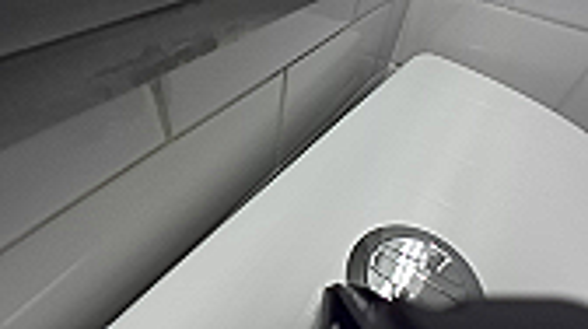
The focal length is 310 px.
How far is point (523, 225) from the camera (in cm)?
17.6
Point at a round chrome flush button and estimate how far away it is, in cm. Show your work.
Location: (404, 264)
Edges: (353, 254), (473, 278)
Size in pixels = sqrt((473 - 353)**2 + (278 - 254)**2) = 122 px
Physical size ~ 5.7 cm
Distance from the camera = focal length * physical size / size in pixels = 310 * 5.7 / 122 = 14.5 cm
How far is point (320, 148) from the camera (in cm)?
21.2
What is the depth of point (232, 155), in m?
0.17
